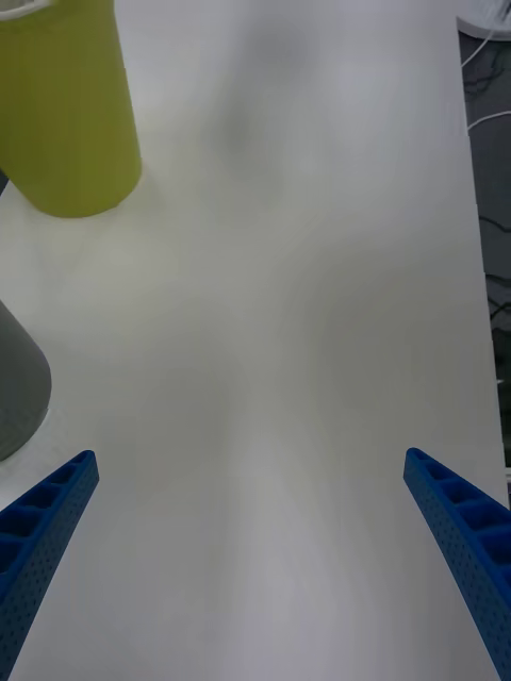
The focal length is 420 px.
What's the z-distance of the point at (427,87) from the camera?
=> Somewhere near 63.0 cm.
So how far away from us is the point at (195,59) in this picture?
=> Roughly 66.0 cm.
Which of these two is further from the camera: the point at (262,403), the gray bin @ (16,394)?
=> the point at (262,403)
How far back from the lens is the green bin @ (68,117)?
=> The green bin @ (68,117) sits about 39.7 cm away.
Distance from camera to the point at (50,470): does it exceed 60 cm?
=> No.
